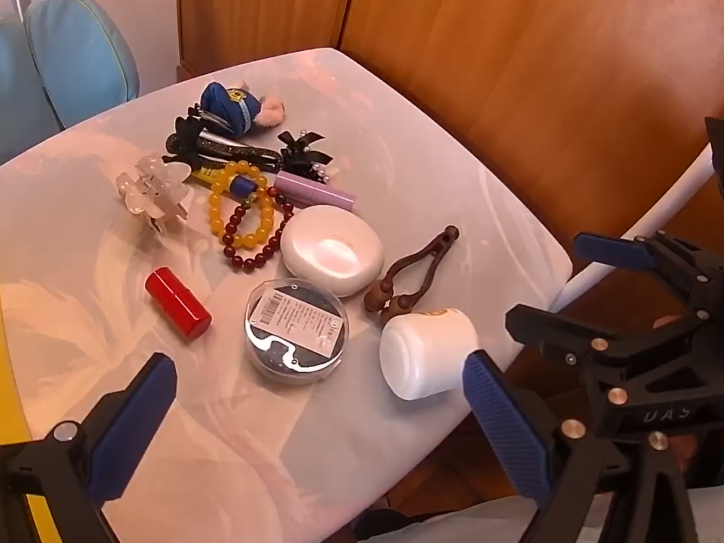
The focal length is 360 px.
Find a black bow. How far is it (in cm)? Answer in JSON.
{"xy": [298, 156], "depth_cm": 32.6}
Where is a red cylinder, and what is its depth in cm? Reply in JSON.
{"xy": [176, 299], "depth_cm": 23.6}
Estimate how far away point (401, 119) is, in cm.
42.6
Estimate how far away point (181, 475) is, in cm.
19.4
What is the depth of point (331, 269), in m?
0.268
